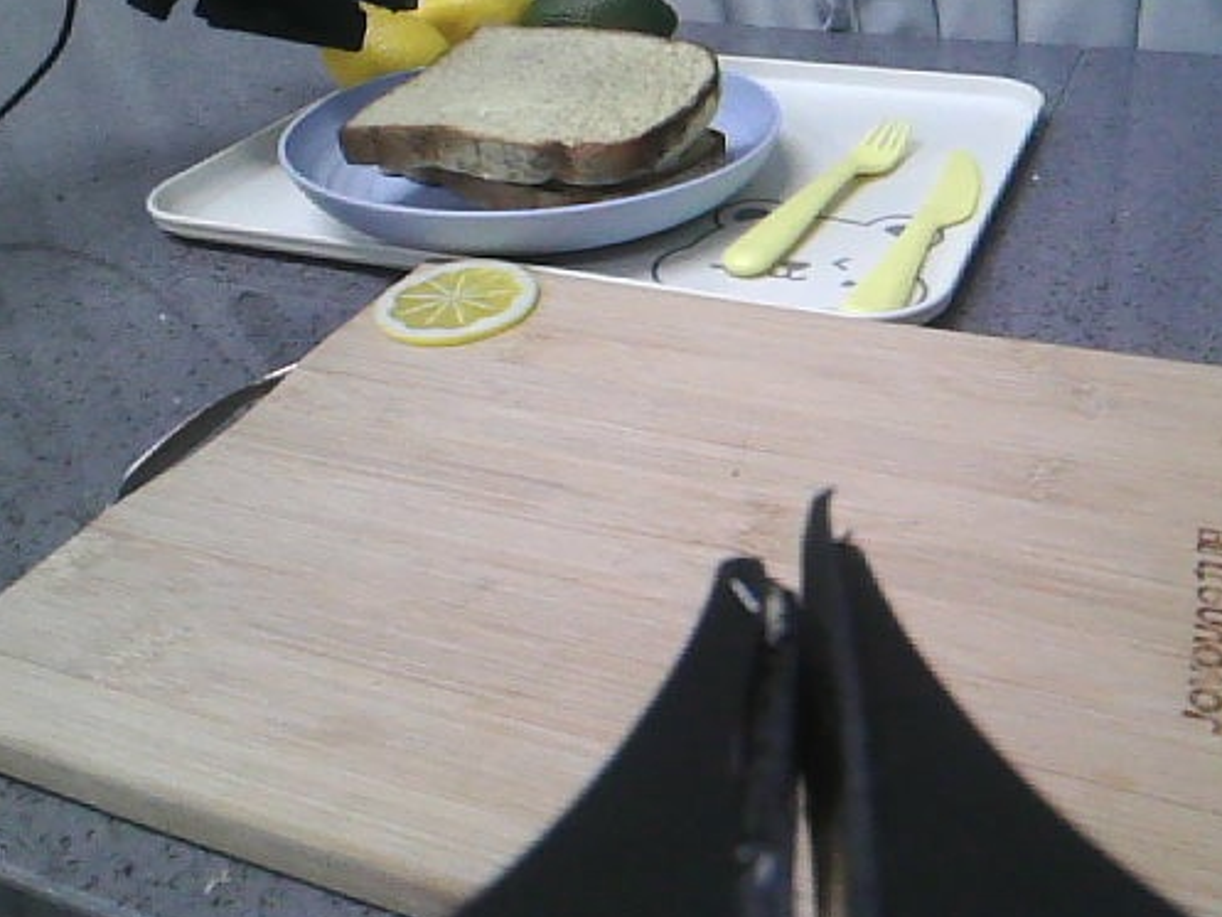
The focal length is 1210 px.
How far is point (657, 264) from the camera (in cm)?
49.9
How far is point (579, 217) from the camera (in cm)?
46.8
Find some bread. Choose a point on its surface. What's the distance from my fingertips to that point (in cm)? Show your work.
Where the fingertips would meet: at (802, 645), depth ≈ 11.7 cm
Bread: at (569, 106), depth ≈ 49.6 cm
Forward = object depth - fingertip depth = 49.6 - 11.7 = 37.9 cm
Right of the fingertips ≈ -8.6 cm
Down from the fingertips ≈ -11.7 cm
Total distance = √(forward² + right² + down²) = √(37.9² + (-8.6)² + (-11.7)²) = 40.6 cm
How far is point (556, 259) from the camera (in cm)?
50.3
